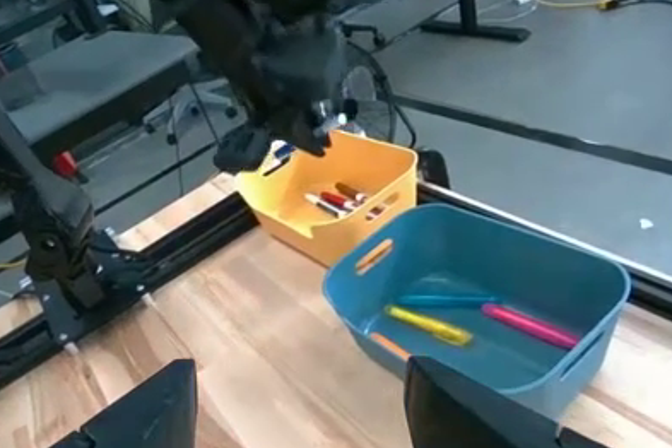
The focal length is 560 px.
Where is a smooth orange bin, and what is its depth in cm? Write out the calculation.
Location: (365, 163)
Edges: (267, 231), (397, 146)
Apparent size = √((397 - 267)² + (231 - 146)²) = 155 px
Real size ≈ 18.0 cm
Distance from the camera = focal length × real size / apparent size = 560 × 18.0 / 155 = 65.0 cm
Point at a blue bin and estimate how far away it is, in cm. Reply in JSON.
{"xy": [443, 250], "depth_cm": 52.9}
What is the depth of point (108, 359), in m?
0.637
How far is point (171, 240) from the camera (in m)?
0.756
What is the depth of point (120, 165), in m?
3.365
